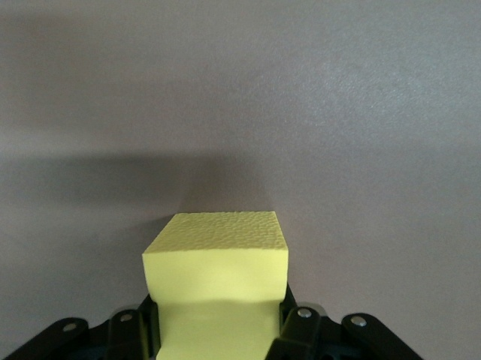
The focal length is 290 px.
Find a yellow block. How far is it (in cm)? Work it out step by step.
Location: (216, 265)
Edge pixels: (147, 285), (285, 285)
Apparent span = 285 − 147 = 138 px
Physical span ≈ 5.7 cm
Distance = focal length × physical span / apparent span = 290 × 5.7 / 138 = 12.0 cm
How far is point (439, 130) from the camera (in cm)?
16.8
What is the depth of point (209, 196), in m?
0.17
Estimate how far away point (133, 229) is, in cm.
17.9
